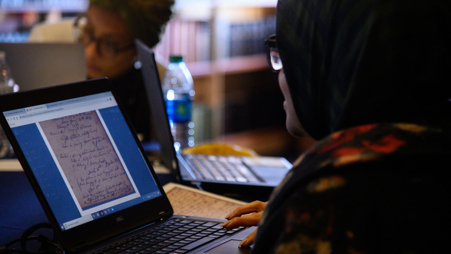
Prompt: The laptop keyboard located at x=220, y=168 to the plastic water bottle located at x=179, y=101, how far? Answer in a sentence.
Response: It's about 38.2 cm.

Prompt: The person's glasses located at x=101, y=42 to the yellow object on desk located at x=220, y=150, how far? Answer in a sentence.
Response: It's about 38.3 cm.

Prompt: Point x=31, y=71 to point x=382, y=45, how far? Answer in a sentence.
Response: It's about 78.9 cm.

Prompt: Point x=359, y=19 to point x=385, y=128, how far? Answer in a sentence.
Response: It's about 12.6 cm.

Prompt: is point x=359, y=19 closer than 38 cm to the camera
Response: no

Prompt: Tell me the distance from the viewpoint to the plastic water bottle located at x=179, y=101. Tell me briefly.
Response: About 145.3 cm.

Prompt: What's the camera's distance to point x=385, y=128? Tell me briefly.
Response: Roughly 68.1 cm from the viewpoint.

